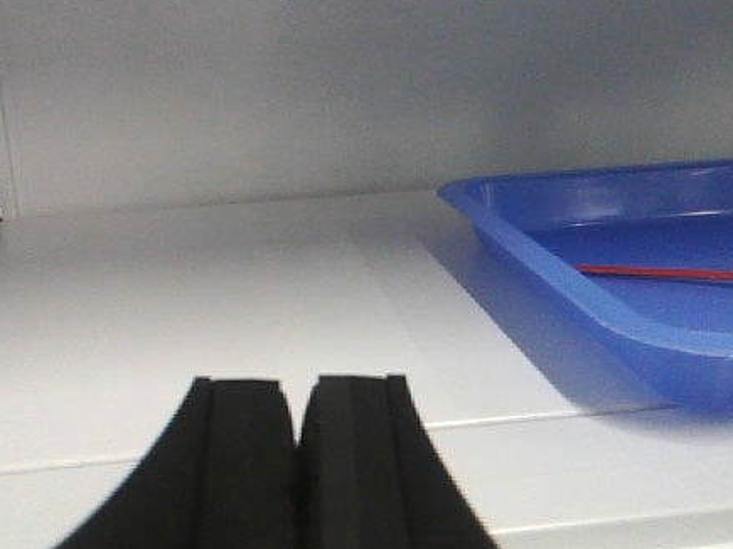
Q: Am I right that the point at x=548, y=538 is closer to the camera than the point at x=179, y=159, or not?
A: Yes.
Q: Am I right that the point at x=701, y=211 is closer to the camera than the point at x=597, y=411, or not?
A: No.
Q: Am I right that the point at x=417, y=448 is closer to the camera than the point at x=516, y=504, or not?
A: Yes.
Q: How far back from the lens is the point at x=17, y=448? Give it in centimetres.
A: Roughly 25.6 centimeters.
